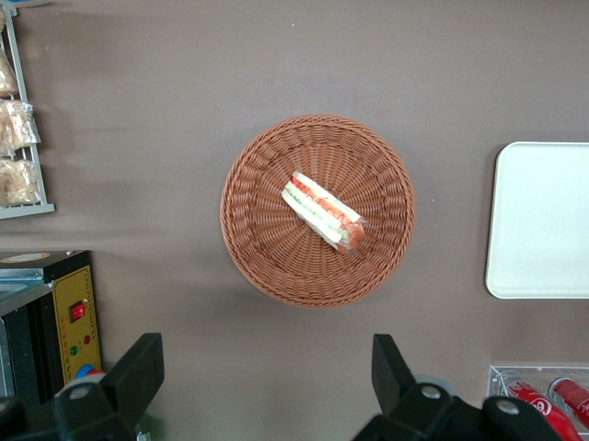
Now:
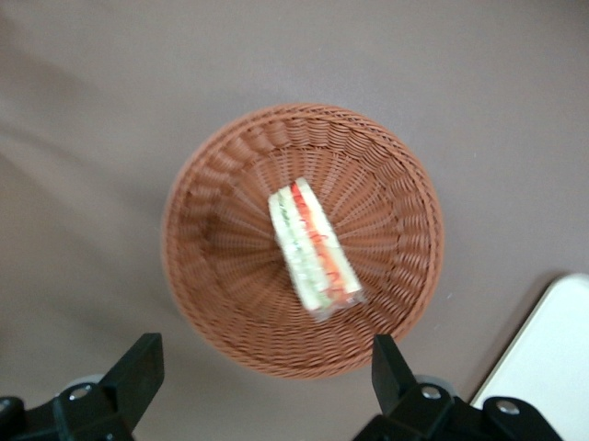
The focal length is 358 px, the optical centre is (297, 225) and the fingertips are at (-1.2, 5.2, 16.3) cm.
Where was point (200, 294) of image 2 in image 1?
[269, 276]
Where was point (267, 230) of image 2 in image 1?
[290, 215]
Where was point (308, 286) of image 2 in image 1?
[329, 229]
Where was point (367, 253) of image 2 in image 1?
[361, 197]
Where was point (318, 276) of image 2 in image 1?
[333, 221]
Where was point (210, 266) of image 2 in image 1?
[267, 257]
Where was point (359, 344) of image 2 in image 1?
[386, 258]
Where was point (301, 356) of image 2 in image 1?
[353, 285]
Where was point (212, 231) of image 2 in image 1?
[256, 233]
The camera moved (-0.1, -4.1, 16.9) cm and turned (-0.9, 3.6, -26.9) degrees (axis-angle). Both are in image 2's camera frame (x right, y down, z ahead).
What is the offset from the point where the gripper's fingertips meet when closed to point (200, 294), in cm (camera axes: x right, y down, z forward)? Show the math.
Match in image 1: (269, 276)
Lens distortion: small
With the camera's turn undone = (269, 276) rotated by (0.9, -3.6, 26.9) degrees = (228, 247)
Shift in y = 247 - 294 = -47 px
Pixels from centre = 247 - 225 = 22 px
Depth = (focal length * move down - pixels from centre * move ahead) / shift = (358 * (-4.1) - 22 * 16.9) / (-47) = (-1467.8 - 371.8) / (-47) = -1839.6 / (-47) = 39.1 cm
Right of the camera = (x - centre x) * depth / focal length = (200 - 297) * 39.1 / 358 = -10.6 cm
Down from the camera = (y - centre y) * depth / focal length = (294 - 225) * 39.1 / 358 = 7.5 cm
From the fingertips = (right, down, depth) - fingertips = (-10.6, 7.5, 39.1) - (-1.2, 5.2, 16.3) = (-9.4, 2.3, 22.8) cm
Between the fingers? no
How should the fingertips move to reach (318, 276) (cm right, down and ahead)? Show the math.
Match in image 1: (333, 221)
Lens distortion: small
With the camera's turn undone = (333, 221) rotated by (0.9, -3.6, 26.9) degrees = (310, 227)
Shift in y = 227 - 276 = -49 px
Pixels from centre = 227 - 225 = 2 px
Depth = (focal length * move down - pixels from centre * move ahead) / shift = (358 * (-4.1) - 2 * 16.9) / (-49) = (-1467.8 - 33.8) / (-49) = -1501.6 / (-49) = 30.6 cm
Right of the camera = (x - centre x) * depth / focal length = (318 - 297) * 30.6 / 358 = 1.8 cm
Down from the camera = (y - centre y) * depth / focal length = (276 - 225) * 30.6 / 358 = 4.4 cm
From the fingertips = (right, down, depth) - fingertips = (1.8, 4.4, 30.6) - (-1.2, 5.2, 16.3) = (3.0, -0.8, 14.3) cm
Between the fingers? no
